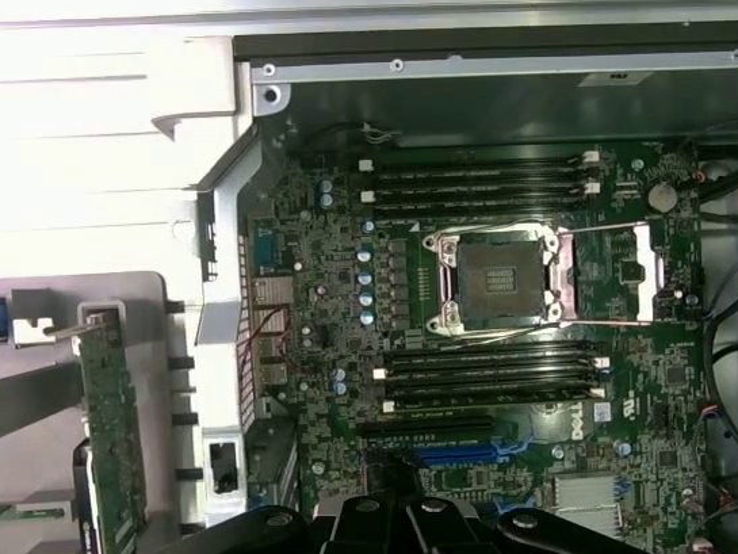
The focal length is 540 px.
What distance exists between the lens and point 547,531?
96 mm

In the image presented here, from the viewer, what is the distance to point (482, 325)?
0.359 m

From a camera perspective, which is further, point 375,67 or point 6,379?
point 6,379

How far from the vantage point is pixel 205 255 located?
22.1 cm

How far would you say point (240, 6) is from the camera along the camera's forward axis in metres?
0.376

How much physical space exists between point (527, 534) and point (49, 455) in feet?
1.230

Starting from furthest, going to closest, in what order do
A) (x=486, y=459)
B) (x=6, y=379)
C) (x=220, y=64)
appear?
(x=486, y=459)
(x=6, y=379)
(x=220, y=64)

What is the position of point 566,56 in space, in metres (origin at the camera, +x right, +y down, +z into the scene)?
(0.079, -0.088, 0.215)

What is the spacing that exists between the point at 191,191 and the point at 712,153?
14.00 inches

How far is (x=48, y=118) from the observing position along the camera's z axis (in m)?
0.372

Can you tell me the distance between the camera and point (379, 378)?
1.106ft

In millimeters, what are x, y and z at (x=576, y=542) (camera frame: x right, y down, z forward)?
(37, 47, 92)

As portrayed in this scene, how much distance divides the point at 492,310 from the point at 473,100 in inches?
6.01

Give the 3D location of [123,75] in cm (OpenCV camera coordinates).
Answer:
(-17.1, -14.0, 37.4)

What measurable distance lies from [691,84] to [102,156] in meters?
0.357

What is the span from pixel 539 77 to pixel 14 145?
13.81 inches

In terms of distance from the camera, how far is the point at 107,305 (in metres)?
0.328

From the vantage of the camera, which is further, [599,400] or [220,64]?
[599,400]

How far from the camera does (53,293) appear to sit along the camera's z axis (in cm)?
36.5

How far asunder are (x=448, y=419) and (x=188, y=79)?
10.24 inches

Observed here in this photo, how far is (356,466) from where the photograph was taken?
35.7 centimetres

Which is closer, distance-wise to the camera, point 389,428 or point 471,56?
point 471,56

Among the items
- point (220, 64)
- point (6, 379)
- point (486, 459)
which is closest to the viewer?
point (220, 64)
